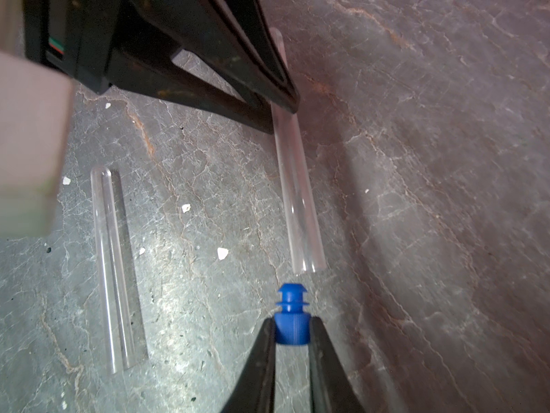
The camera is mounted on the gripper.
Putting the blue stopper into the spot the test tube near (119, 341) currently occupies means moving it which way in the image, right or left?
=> Left
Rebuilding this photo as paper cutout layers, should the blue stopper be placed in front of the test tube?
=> Yes
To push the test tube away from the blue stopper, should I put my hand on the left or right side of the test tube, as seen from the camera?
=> Right
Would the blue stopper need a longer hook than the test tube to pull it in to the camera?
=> No
